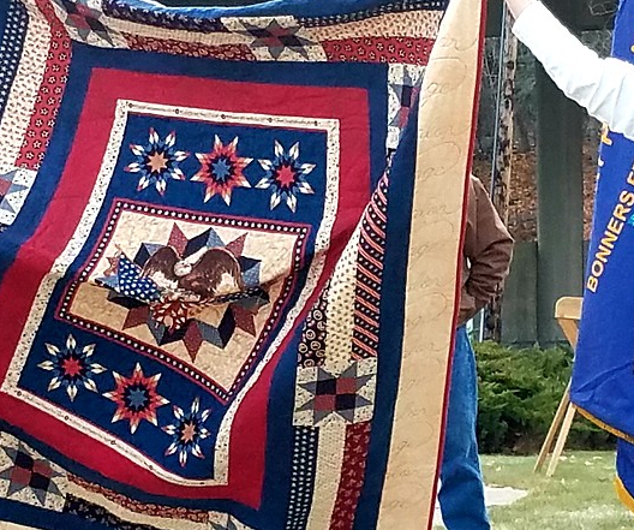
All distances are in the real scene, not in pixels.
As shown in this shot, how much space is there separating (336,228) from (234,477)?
2.12 feet

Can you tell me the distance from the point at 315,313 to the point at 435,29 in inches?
30.0

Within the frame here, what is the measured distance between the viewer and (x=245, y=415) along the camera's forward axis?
15.8 feet

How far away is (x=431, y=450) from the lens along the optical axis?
474 centimetres

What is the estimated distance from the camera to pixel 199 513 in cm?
492

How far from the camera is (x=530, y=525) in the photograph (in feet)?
33.0

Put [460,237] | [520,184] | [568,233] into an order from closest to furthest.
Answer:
1. [460,237]
2. [568,233]
3. [520,184]

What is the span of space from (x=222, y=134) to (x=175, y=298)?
0.44m

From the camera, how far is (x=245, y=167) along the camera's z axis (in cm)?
505

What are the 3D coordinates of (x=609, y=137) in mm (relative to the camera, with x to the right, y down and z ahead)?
(1084, -472, 7551)

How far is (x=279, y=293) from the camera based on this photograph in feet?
16.2

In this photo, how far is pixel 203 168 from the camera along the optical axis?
16.6ft

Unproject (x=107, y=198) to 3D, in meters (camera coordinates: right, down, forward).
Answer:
(-0.52, -0.16, 5.08)

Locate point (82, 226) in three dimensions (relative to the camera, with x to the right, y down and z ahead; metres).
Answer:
(-0.58, -0.10, 5.04)

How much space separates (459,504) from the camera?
7.72 metres

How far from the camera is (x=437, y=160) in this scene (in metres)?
4.75

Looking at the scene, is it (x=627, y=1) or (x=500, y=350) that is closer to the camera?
(x=627, y=1)

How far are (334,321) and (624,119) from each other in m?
0.83

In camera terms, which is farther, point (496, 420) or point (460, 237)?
point (496, 420)

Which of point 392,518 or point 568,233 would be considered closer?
point 392,518

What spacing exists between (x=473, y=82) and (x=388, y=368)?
0.70 meters

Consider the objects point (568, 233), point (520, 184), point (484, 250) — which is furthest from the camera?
point (520, 184)

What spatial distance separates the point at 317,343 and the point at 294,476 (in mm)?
321
